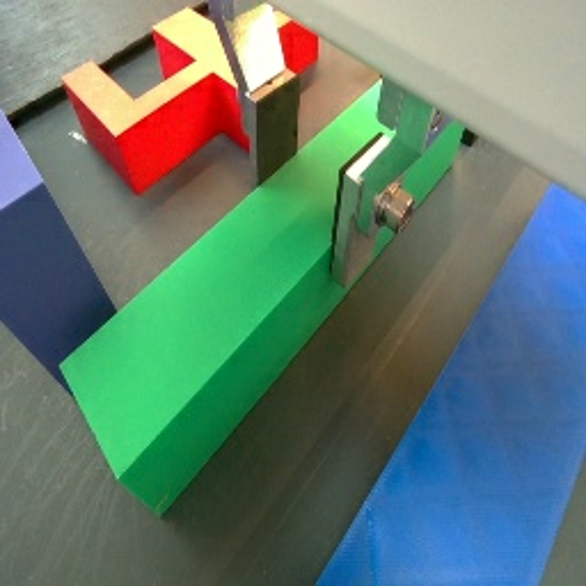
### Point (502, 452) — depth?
9.3 cm

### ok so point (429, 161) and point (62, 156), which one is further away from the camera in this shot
point (62, 156)

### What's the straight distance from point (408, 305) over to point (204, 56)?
16.0 cm

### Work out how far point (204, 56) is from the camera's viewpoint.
21.2 cm

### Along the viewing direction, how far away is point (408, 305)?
16.1 cm

